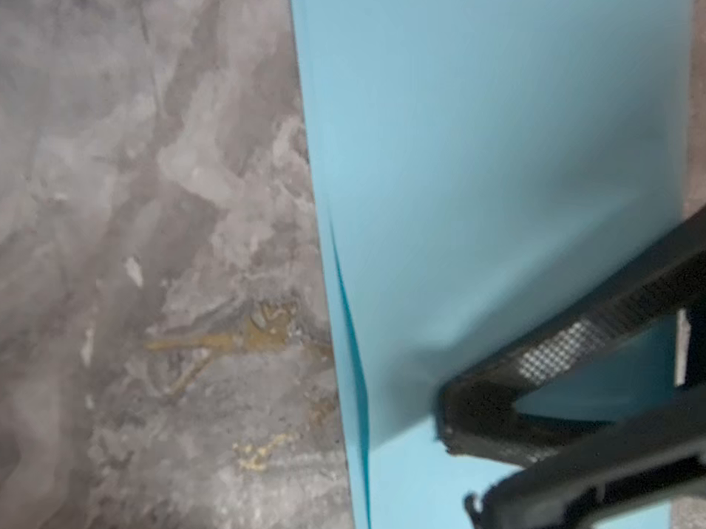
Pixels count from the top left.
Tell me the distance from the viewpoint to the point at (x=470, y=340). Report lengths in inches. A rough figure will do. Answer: 4 in.
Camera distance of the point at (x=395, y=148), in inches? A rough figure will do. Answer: 4 in.
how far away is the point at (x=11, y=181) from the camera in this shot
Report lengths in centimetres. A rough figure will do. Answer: 6 cm.
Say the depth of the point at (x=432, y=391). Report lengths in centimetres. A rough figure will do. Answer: 11 cm.
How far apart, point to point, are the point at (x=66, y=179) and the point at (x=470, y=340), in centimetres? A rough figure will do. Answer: 8 cm.
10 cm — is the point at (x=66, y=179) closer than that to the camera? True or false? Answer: True.
